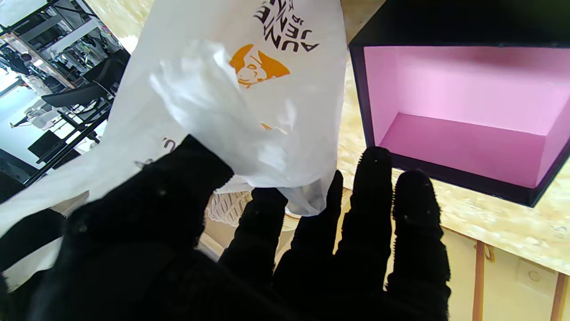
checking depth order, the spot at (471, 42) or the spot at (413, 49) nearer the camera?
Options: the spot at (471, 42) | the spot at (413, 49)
the spot at (471, 42)
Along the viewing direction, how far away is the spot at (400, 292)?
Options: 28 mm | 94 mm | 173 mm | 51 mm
94 mm
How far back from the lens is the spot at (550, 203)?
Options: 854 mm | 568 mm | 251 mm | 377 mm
251 mm
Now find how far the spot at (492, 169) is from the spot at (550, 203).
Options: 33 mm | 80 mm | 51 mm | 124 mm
124 mm
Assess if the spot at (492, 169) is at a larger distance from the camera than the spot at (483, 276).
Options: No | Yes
No
